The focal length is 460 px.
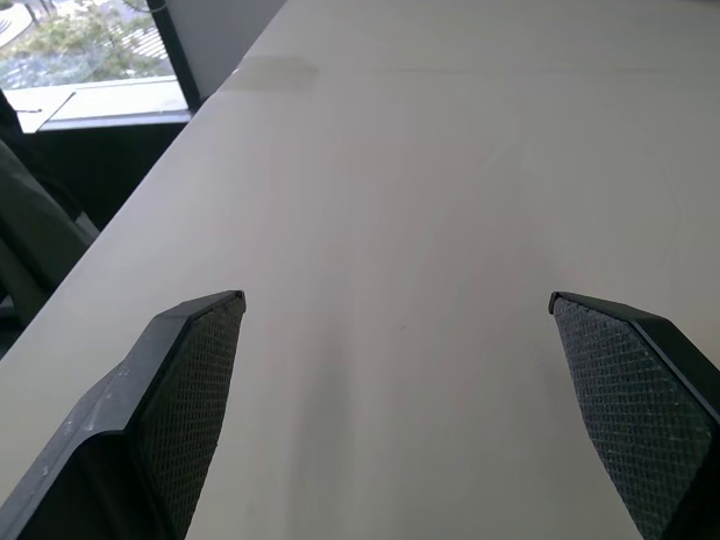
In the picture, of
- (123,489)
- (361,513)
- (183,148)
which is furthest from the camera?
(183,148)

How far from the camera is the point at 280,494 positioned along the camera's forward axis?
0.126 m

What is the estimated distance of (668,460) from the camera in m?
0.064

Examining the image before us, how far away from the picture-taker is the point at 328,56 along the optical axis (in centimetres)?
34.1

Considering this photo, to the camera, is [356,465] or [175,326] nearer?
[175,326]

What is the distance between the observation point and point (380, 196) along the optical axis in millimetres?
217

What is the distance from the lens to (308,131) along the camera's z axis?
26.7cm

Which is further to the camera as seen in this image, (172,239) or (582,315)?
(172,239)

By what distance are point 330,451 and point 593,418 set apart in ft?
0.249

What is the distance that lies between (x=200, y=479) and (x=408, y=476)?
6.9 centimetres

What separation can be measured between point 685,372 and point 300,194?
7.26 inches

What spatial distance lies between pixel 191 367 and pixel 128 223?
178 mm

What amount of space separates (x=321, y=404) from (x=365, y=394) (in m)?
0.014

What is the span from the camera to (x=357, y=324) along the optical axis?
16.6 cm

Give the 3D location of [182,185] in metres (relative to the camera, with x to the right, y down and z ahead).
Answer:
(-0.094, -0.045, 0.241)

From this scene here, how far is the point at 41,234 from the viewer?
0.815 m

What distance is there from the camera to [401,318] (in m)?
0.166

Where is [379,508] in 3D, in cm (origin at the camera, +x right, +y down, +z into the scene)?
(0.5, 6.4, 12.2)

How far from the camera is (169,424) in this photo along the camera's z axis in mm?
64

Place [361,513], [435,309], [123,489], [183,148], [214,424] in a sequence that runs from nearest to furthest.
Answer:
1. [123,489]
2. [214,424]
3. [361,513]
4. [435,309]
5. [183,148]

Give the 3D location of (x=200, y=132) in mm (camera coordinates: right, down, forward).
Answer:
(-97, -84, 278)

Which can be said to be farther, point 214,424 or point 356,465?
point 356,465

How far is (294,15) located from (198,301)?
15.72 inches
